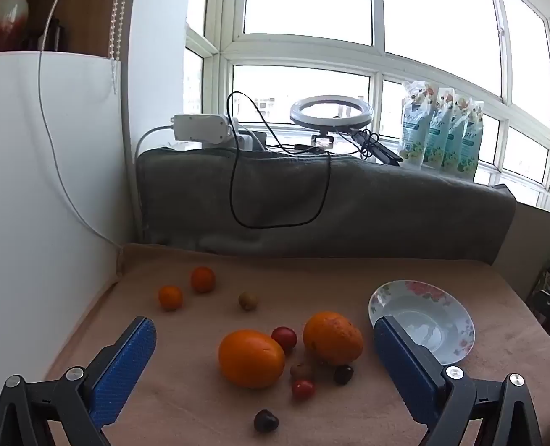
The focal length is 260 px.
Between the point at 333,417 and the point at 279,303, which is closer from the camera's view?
the point at 333,417

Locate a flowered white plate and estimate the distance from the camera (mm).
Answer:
(438,321), 331 mm

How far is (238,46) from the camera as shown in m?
0.944

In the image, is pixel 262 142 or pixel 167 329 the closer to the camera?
pixel 167 329

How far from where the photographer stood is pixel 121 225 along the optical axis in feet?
1.377

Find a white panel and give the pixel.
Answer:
[10,195]

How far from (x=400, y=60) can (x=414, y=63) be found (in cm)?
8.0

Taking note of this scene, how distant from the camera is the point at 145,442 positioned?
6.33 inches

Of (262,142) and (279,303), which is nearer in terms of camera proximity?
(279,303)

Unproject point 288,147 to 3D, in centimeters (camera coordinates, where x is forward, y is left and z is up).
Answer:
(50.0, -2.7, 15.1)

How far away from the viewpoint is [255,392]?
9.42 inches

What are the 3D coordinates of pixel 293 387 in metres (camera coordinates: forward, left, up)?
(0.234, -0.021, -0.174)

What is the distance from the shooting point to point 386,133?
114.0 cm

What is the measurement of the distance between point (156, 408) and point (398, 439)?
0.860ft

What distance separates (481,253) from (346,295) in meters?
0.401

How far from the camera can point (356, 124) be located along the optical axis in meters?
0.629

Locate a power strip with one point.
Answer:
[201, 128]

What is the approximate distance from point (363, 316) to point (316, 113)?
65.8 cm

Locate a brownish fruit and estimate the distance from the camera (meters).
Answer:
(248, 301), 0.358 meters

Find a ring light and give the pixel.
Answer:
[331, 109]

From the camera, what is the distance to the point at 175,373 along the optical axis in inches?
9.86

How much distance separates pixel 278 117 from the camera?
1143 millimetres
